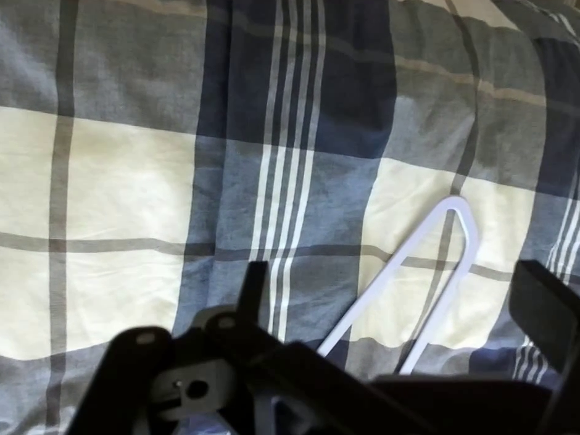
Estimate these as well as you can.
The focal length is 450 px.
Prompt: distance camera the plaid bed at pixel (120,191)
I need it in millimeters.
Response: Roughly 291 millimeters.

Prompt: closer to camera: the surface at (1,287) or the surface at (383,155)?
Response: The surface at (1,287).

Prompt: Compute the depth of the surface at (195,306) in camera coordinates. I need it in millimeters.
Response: Roughly 335 millimeters.

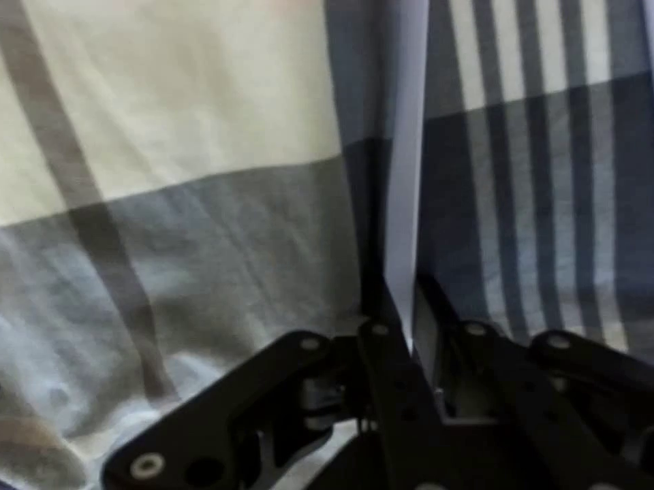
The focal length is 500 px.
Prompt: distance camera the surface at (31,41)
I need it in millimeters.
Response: Roughly 120 millimeters.

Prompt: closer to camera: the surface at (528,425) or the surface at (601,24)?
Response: The surface at (528,425).

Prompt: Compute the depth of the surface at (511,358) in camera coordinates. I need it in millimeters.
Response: Roughly 109 millimeters.

